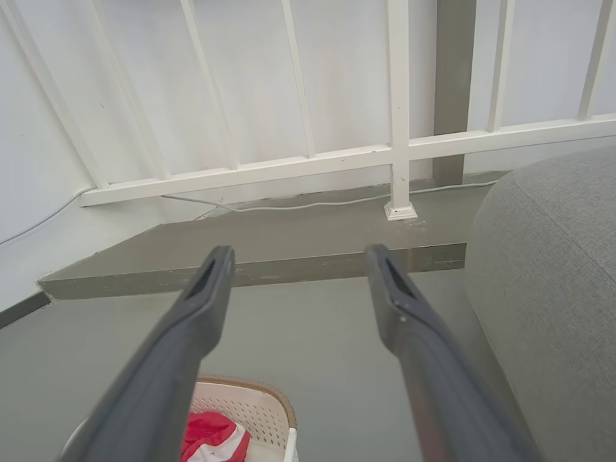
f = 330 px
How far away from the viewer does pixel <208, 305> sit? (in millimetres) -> 80 mm.
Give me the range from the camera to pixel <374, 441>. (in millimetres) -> 494 mm.
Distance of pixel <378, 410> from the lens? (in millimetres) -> 532 mm.
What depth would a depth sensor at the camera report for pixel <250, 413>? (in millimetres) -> 476 mm.
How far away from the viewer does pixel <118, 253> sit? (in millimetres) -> 935 mm.
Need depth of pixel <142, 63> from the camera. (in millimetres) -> 867 mm.
